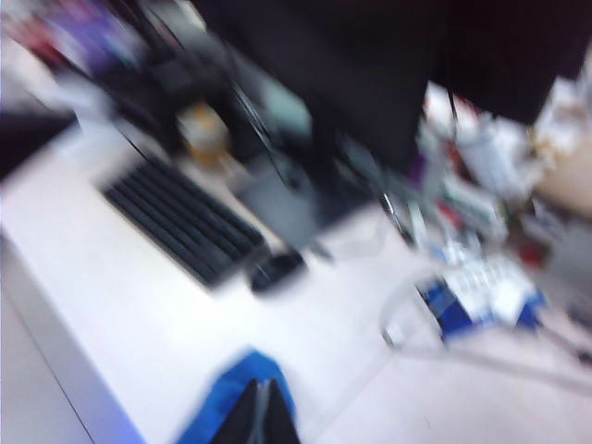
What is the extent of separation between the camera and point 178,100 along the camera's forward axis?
34.95 inches

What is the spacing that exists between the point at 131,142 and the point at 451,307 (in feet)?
2.571

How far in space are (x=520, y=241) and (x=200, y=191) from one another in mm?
606

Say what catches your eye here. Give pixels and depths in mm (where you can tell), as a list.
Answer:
- keyboard [180, 226]: 779 mm
- rag [231, 399]
- mouse [276, 268]: 717 mm

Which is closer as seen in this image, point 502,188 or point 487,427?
point 487,427

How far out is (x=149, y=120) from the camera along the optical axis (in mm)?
908

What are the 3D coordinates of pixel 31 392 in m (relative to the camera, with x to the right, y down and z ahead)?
(-0.909, 0.581, 1.420)

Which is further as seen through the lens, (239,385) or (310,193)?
(310,193)

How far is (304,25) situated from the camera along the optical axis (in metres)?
0.554

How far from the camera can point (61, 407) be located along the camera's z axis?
4.543ft

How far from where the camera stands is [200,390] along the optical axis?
61.0 cm

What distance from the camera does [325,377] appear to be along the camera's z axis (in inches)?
24.44

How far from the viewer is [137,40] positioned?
0.978m

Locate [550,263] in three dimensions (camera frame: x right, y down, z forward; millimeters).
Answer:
(395, 67, 670)

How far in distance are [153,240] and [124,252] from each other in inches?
2.37

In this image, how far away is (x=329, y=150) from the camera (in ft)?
2.637

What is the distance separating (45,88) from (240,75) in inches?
19.93
